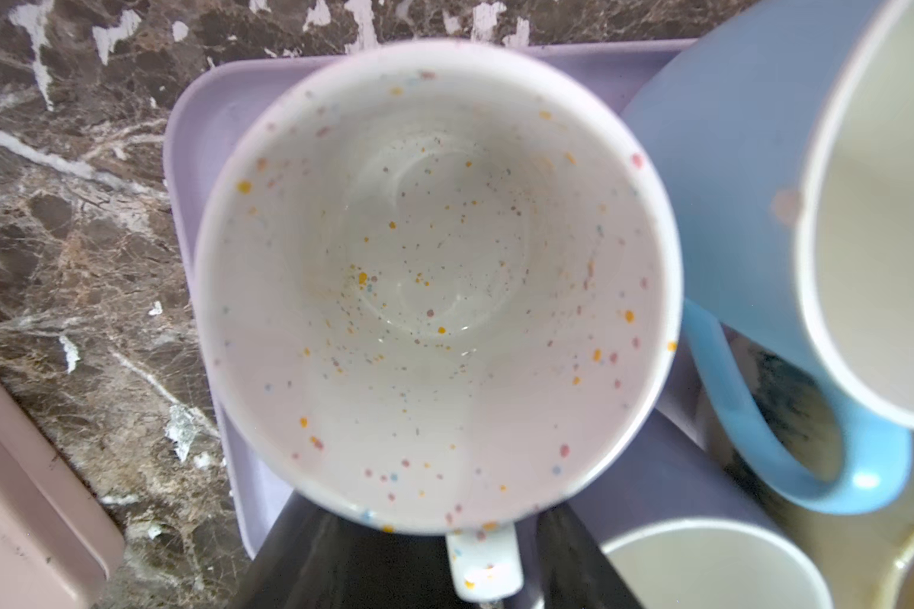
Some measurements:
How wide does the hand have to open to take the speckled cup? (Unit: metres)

0.083 m

